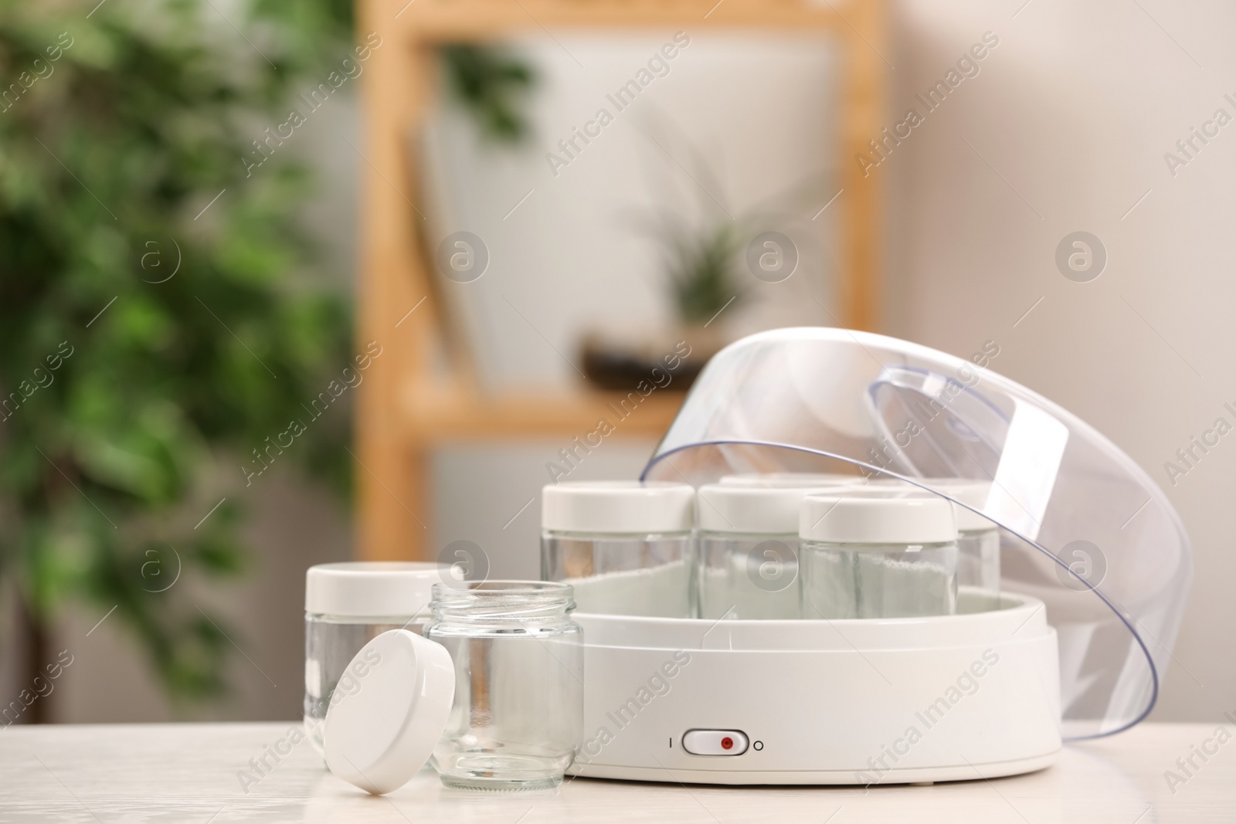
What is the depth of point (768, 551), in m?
1.40
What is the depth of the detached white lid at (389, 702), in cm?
131.7
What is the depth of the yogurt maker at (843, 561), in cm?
134.4
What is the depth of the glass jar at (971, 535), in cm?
143.2
